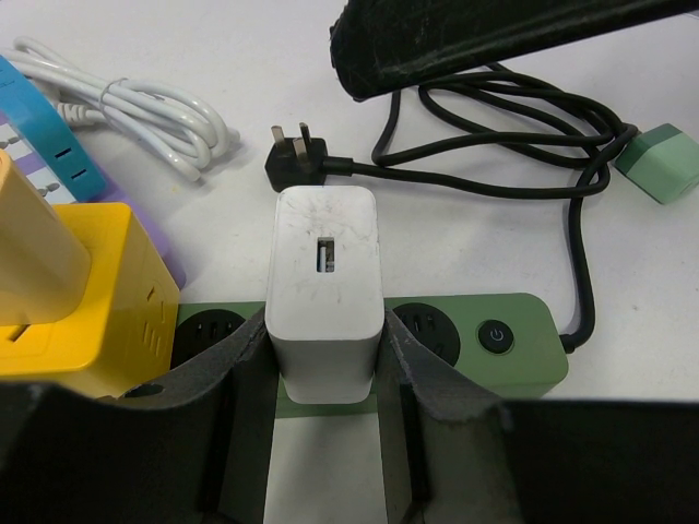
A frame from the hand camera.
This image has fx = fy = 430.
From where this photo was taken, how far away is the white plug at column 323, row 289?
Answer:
Depth: 11.6 cm.
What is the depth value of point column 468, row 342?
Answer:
Roughly 19.0 cm from the viewpoint.
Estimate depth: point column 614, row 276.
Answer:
About 25.0 cm.
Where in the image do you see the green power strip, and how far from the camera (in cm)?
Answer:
column 513, row 355, 18.8 cm
